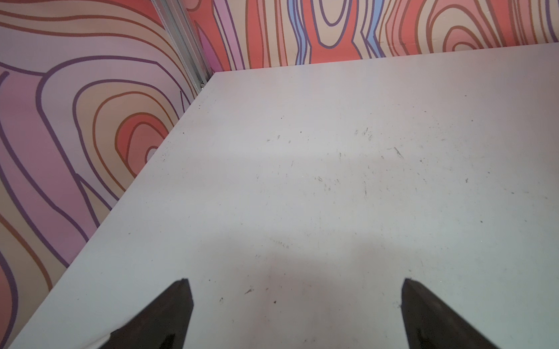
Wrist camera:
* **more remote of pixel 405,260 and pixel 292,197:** pixel 292,197
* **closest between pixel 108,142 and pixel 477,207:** pixel 477,207
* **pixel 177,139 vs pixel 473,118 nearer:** pixel 473,118
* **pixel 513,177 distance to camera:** 18 cm
